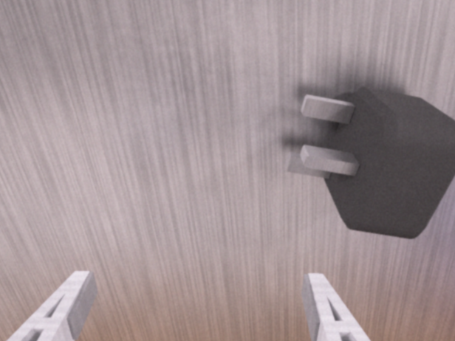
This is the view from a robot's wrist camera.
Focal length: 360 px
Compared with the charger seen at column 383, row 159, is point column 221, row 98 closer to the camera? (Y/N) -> N
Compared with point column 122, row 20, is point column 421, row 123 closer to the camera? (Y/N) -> Y
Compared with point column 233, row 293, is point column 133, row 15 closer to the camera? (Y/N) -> Y
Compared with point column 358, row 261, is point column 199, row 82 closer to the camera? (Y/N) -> Y
